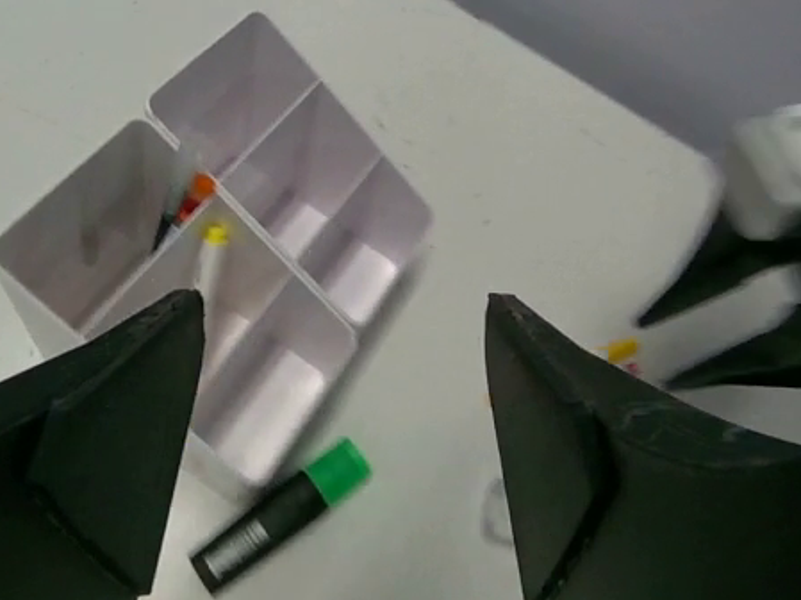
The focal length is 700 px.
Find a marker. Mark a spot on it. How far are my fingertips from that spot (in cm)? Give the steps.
Where the fingertips would meet: at (341, 307), depth ~ 14.9 cm
Marker: at (334, 475), depth ~ 38.6 cm
Ahead = object depth - fingertip depth = 38.6 - 14.9 = 23.7 cm
Right of the fingertips ~ -1.2 cm
Down from the fingertips ~ 12.0 cm
Total distance = sqrt(ahead**2 + right**2 + down**2) = sqrt(23.7**2 + (-1.2)**2 + 12.0**2) = 26.6 cm
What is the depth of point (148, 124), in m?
0.331
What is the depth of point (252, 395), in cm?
41.0
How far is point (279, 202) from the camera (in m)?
0.464
